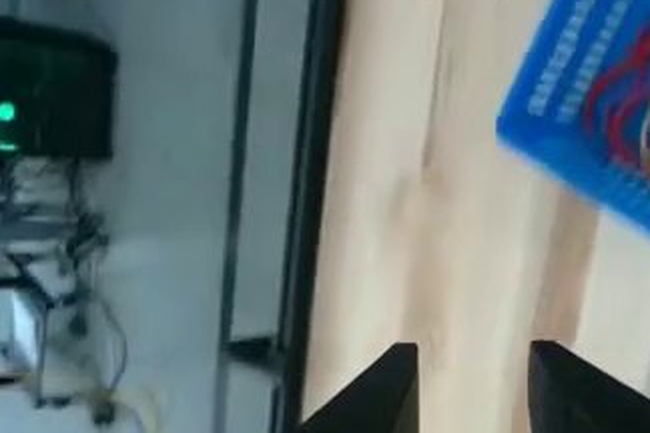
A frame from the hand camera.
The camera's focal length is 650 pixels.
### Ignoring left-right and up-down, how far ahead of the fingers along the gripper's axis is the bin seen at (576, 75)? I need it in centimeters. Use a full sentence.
The fingertips would draw level with the bin seen at (576, 75) after a forward move of 24.9 cm.

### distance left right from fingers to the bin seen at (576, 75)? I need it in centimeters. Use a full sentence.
Compared with the fingertips, the bin seen at (576, 75) sits off to the side by 7.0 cm to the right.

